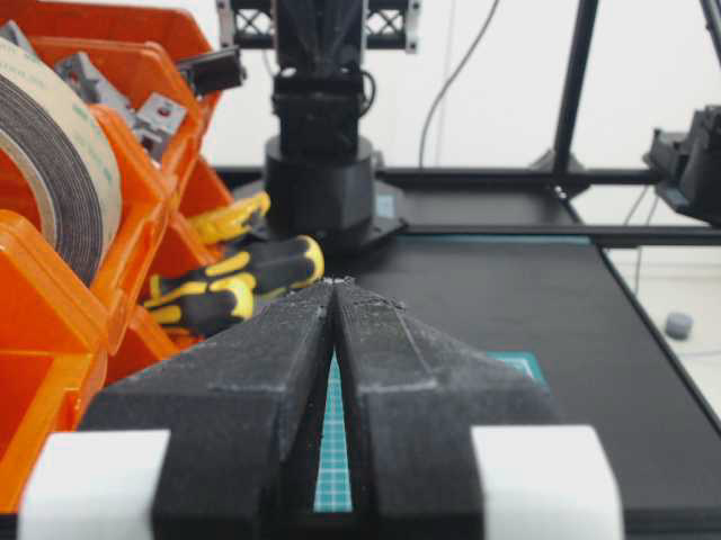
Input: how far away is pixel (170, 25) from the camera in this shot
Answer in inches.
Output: 21.2 in.
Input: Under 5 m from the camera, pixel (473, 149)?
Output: Yes.
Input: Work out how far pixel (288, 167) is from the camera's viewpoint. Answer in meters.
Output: 0.741 m.
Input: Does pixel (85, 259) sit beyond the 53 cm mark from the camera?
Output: No.
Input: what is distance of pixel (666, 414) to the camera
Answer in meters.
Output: 0.090 m.
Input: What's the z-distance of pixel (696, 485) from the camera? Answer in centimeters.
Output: 8.9 cm.
